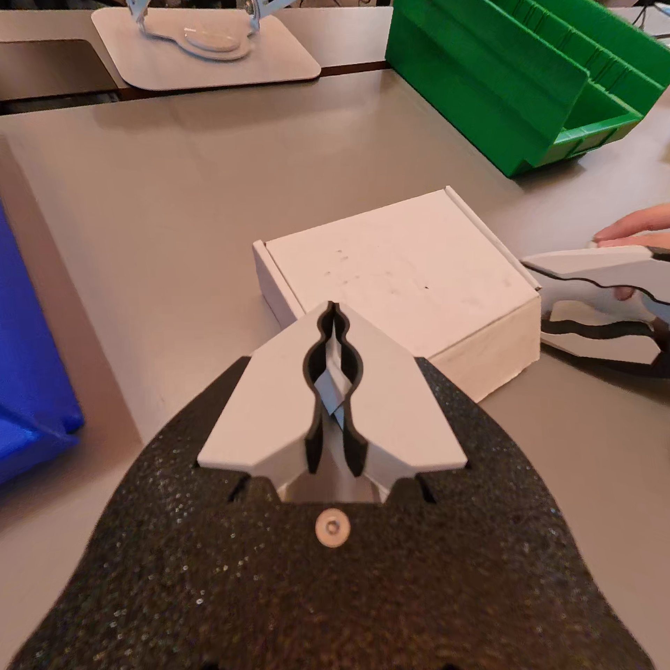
how far behind the spot at [320, 269], depth-wise, is the spot at [272, 149], in inches? Digits only. Answer: 4.7
I want to know how far the spot at [127, 409] is from the camera. Measure in inches. Digits only. Answer: 6.4
Compare the spot at [580, 83] with the spot at [536, 207]: which one is closer to the camera? Answer: spot at [580, 83]
Between the spot at [580, 83] and the spot at [127, 409], how far is it, in inches? Digits only. Answer: 16.9
